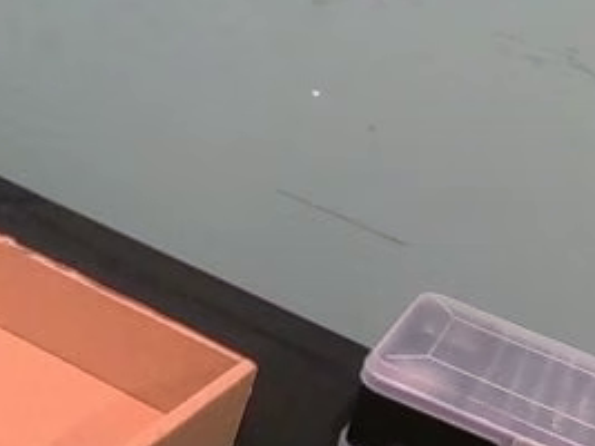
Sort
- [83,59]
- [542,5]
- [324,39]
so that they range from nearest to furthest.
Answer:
1. [542,5]
2. [324,39]
3. [83,59]

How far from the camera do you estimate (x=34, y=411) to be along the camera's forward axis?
0.339 meters

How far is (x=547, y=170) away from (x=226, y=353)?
381 mm

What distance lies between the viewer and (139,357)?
35.7 cm

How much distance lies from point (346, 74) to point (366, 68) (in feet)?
0.059

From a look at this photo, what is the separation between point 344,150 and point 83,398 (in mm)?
403

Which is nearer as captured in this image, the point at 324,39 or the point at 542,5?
the point at 542,5

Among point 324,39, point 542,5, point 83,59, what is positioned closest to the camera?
point 542,5

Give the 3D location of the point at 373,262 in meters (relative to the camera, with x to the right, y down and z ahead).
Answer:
(0.064, 0.033, 0.727)

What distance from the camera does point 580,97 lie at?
0.621 metres

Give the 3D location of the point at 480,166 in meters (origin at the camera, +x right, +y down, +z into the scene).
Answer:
(0.140, -0.043, 0.667)

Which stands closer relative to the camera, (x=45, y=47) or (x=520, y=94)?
(x=520, y=94)

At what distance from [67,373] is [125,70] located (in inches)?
18.53

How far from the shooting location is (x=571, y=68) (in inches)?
24.41

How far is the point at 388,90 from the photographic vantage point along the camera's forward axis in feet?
2.255

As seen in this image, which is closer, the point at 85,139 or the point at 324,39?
the point at 324,39

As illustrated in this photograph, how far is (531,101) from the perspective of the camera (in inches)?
25.12

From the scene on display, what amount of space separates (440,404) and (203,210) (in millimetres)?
486

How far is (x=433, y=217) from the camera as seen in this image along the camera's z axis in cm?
69.4

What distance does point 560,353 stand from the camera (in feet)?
1.242

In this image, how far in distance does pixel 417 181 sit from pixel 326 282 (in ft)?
0.404

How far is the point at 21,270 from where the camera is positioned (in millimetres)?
373

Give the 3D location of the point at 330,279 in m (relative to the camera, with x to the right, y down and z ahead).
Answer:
(0.030, 0.049, 0.750)
